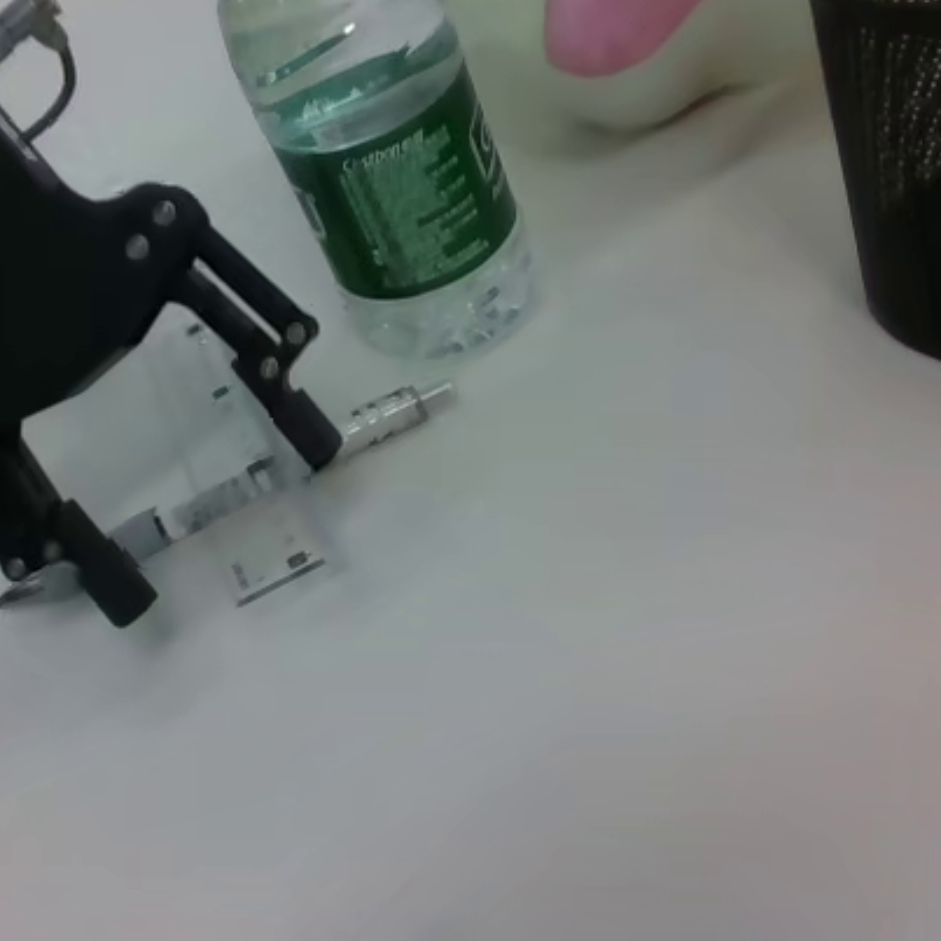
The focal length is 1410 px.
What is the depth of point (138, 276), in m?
0.321
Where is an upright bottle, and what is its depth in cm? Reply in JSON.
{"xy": [379, 99], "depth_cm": 37.1}
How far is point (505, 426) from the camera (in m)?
0.397
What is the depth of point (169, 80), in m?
0.659
